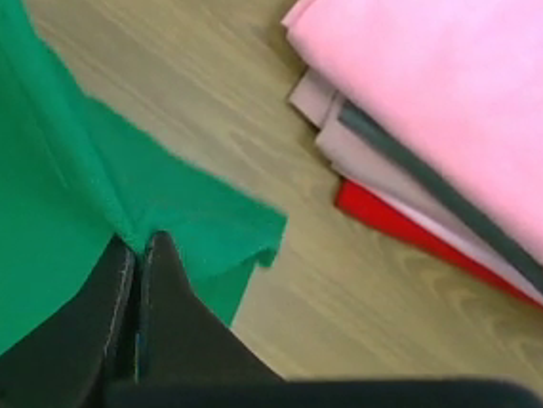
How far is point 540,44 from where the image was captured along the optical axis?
1.307ft

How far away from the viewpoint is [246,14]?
0.430 meters

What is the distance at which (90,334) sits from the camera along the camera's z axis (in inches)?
3.65

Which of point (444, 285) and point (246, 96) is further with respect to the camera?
point (444, 285)

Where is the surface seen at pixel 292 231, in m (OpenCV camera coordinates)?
(0.011, 0.015, 0.440)

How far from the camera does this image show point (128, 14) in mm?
407

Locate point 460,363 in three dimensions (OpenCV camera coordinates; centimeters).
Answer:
(11.2, 9.5, 47.7)

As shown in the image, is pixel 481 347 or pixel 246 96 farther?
pixel 481 347

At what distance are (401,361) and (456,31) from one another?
195mm

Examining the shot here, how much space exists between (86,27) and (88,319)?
330 mm

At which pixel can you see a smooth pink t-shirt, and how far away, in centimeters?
(530, 31), 39.9 centimeters

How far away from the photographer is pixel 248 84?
431 millimetres

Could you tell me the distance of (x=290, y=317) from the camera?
440mm

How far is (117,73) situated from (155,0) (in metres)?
0.047

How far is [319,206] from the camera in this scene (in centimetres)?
44.6

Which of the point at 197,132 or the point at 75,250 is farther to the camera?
the point at 197,132

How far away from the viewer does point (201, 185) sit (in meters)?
0.411

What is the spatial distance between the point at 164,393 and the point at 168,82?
392mm
